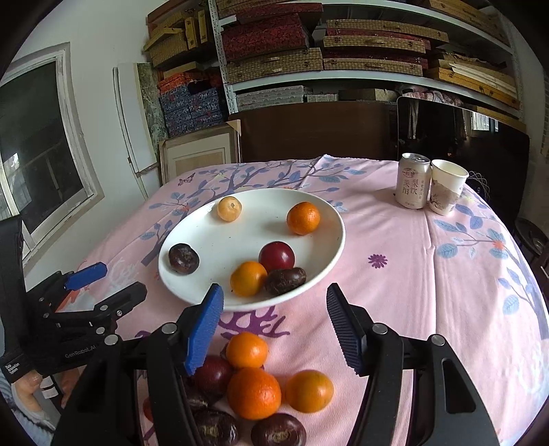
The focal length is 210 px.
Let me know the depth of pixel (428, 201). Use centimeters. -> 32.5 centimeters or so.
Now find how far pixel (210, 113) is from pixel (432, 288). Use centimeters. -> Estimated: 144.6 centimeters.
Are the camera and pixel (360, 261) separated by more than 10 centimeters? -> Yes
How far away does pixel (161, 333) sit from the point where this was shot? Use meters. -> It's 0.069 meters away.
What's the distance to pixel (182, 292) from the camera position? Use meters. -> Looks like 0.212 meters.
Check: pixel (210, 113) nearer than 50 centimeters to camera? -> No
